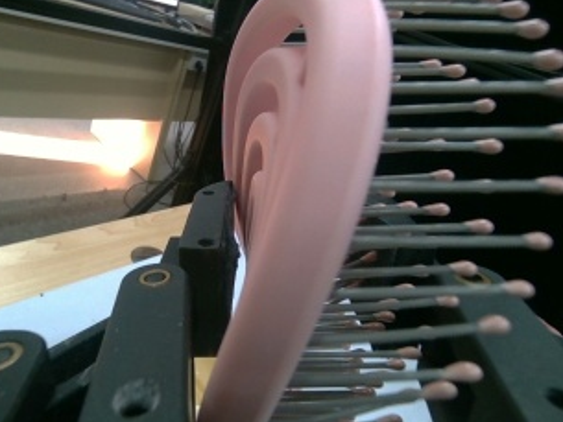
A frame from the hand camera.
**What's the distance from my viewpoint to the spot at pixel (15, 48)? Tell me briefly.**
About 1.22 metres.

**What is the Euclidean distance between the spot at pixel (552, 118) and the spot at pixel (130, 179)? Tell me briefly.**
roughly 1.65 metres

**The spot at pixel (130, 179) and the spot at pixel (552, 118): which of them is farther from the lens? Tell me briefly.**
The spot at pixel (130, 179), I'd say.

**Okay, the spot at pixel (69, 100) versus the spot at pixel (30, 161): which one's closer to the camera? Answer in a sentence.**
The closer one is the spot at pixel (69, 100).

